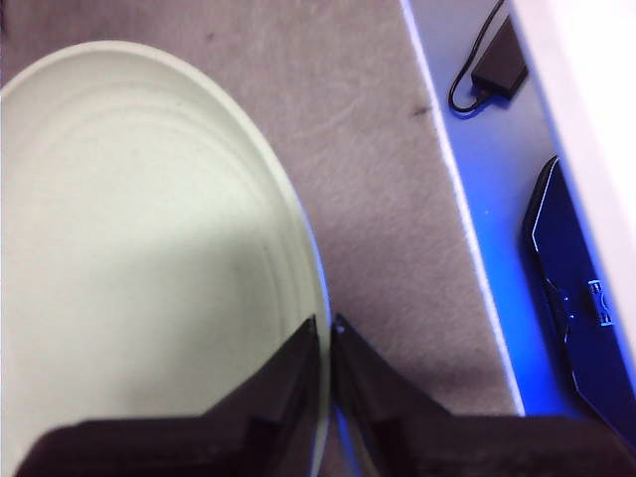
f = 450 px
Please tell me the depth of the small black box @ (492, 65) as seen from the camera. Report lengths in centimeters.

89.8 centimeters or so.

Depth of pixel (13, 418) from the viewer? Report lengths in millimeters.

Somewhere near 187 millimeters.

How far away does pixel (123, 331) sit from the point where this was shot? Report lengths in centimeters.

17.9 centimeters or so.

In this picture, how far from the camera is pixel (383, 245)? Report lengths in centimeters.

Depth: 24.5 centimeters.

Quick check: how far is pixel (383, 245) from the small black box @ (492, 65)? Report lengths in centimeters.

approx 79.9 centimeters

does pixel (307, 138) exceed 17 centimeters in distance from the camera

yes

